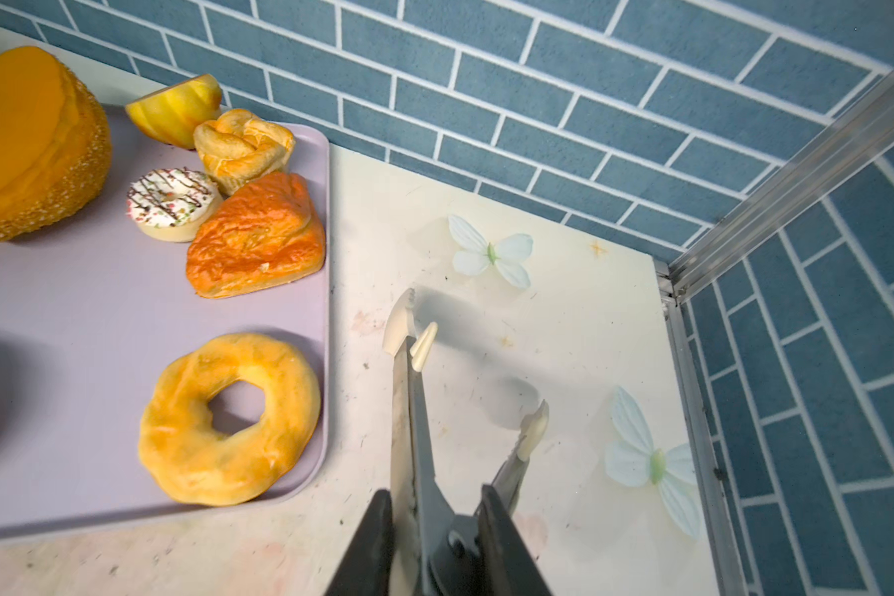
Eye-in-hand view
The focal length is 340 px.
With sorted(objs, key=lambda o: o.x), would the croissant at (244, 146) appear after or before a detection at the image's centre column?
before

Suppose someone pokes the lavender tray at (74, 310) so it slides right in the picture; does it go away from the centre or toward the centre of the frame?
toward the centre

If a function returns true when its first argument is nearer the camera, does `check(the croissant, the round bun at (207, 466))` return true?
no

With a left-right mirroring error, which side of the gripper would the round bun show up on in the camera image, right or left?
right

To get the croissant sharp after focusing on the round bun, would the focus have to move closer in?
no

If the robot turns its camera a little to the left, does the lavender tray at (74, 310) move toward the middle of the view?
yes

